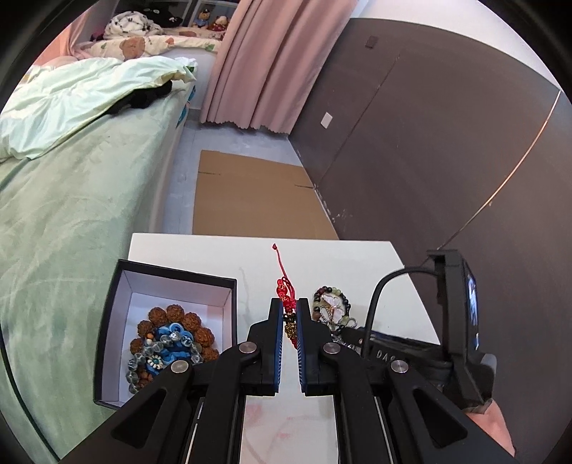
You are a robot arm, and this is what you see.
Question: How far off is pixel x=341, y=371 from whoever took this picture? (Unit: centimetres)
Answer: The camera is 6.0 cm from pixel x=341, y=371.

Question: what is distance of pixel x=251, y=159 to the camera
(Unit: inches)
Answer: It's roughly 49.7 in from the lens.

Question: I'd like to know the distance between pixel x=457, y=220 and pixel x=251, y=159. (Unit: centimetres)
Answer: Just about 114.2 cm.

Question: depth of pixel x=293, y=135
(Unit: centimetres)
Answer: 158.4 cm, roughly.

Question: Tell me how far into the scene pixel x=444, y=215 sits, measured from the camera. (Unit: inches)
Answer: Somewhere near 23.5 in.

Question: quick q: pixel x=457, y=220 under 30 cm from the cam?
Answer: no

